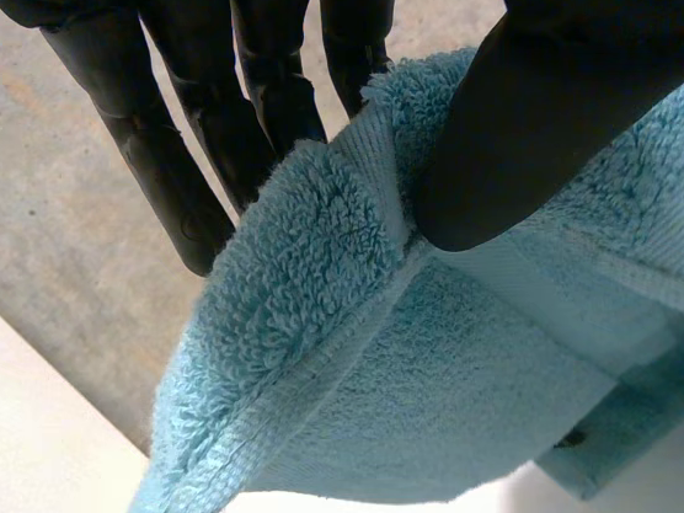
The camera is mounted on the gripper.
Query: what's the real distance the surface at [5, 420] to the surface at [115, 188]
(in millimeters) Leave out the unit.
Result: 310
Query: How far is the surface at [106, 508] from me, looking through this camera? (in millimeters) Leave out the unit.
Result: 532
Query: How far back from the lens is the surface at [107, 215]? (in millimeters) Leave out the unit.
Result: 655
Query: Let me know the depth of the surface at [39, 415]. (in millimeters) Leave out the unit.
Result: 561
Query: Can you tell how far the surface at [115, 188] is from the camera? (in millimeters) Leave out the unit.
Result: 654
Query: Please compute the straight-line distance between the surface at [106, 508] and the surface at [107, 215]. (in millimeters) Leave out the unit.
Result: 366
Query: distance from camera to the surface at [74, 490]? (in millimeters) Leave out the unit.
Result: 515
